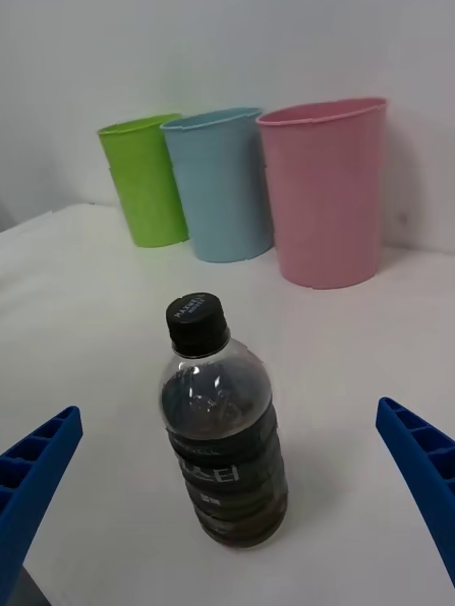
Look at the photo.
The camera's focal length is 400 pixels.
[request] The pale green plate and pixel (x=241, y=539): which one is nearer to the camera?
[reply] pale green plate not found
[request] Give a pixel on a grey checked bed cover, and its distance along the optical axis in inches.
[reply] not found
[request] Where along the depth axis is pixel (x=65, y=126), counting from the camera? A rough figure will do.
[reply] ~41 in
